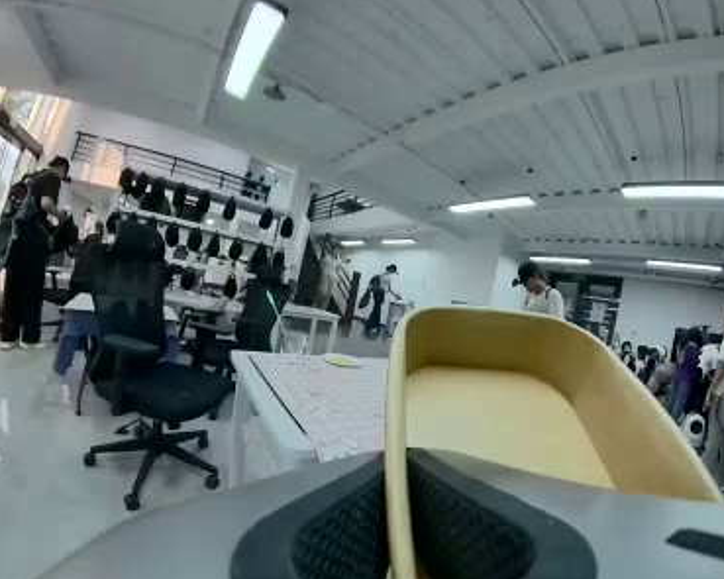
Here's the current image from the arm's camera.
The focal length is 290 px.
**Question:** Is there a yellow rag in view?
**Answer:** No.

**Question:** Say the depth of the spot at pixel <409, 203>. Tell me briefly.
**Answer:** From the viewpoint of this photo, the spot at pixel <409, 203> is 5.07 m away.

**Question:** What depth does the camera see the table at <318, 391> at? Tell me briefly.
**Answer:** The range from the camera to the table at <318, 391> is 0.75 m.

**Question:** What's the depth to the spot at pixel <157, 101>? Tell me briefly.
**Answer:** The distance between the lens and the spot at pixel <157, 101> is 3.06 m.

